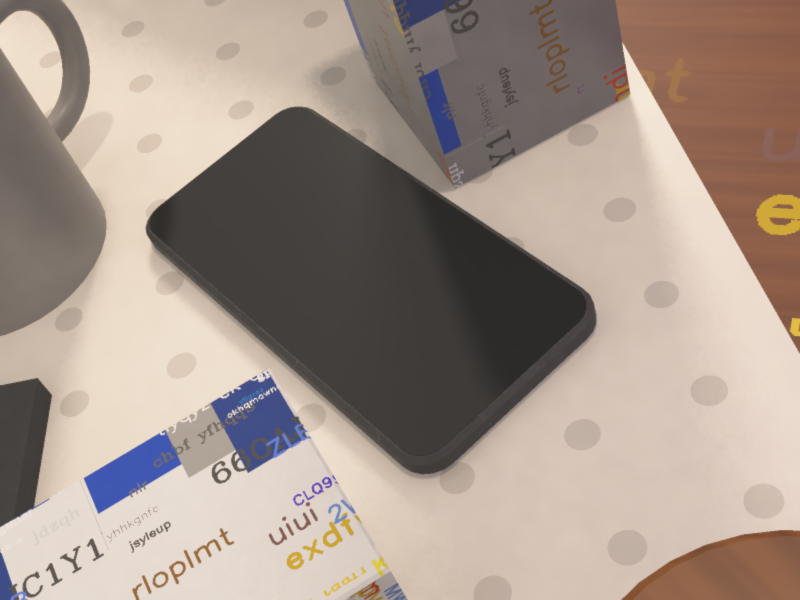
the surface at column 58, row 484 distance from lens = 38.7 centimetres
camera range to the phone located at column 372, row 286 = 39.2 centimetres
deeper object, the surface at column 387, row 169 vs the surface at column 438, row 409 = the surface at column 387, row 169
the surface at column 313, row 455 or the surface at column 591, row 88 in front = the surface at column 313, row 455
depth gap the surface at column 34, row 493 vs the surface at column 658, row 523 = 5.8 centimetres
